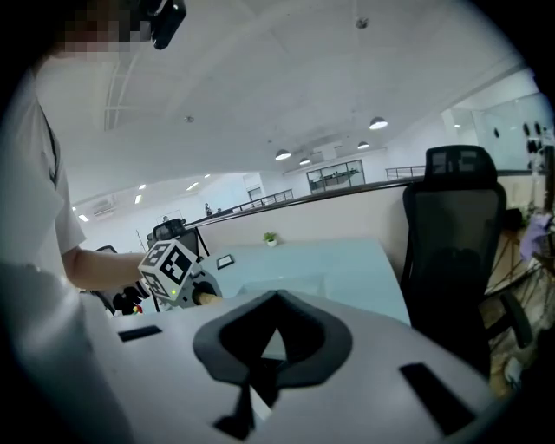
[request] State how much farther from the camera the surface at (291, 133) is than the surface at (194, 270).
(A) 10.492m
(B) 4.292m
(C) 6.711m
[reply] (B)
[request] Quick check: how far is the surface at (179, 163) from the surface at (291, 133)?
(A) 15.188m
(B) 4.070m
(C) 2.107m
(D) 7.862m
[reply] (B)
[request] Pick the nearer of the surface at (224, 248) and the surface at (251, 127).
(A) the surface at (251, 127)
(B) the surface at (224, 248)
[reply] (B)
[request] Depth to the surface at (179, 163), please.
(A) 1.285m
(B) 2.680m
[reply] (B)
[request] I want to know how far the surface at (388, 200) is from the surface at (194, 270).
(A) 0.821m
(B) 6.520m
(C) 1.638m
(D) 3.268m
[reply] (A)
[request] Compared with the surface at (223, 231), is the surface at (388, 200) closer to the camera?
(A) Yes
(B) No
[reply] (A)
